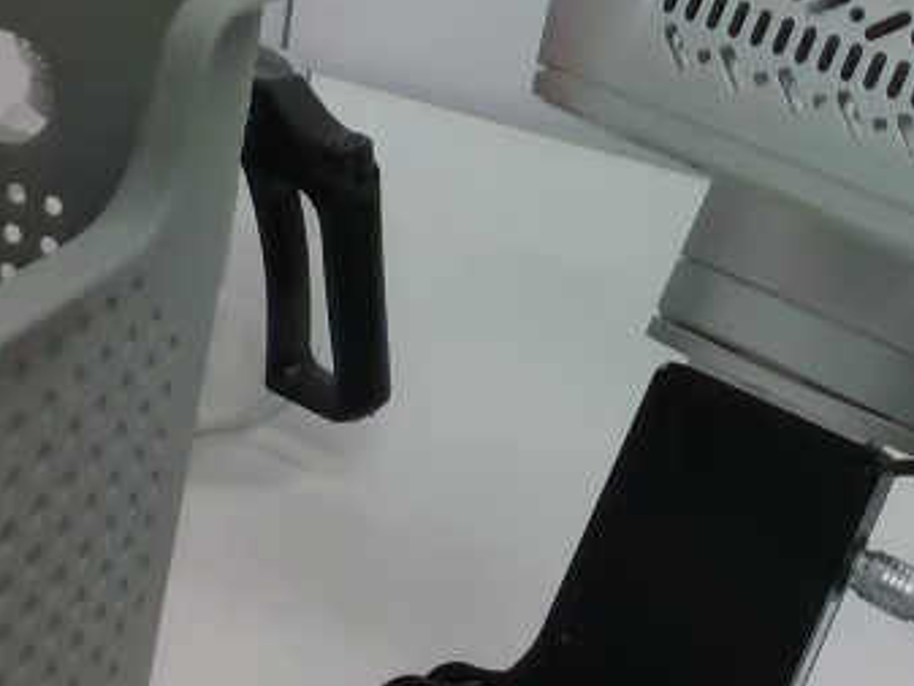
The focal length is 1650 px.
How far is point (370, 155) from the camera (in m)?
0.510
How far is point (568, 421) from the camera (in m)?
0.608
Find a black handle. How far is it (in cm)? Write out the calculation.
Position in the image: (299, 155)
Opposite edges: (300, 77), (338, 422)
Size in the image = √((338 − 300)² + (422 − 77)²) = 347 px
Real size ≈ 11.1 cm
Depth = focal length × real size / size in the image = 1650 × 11.1 / 347 = 52.8 cm
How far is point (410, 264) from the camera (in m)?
0.718
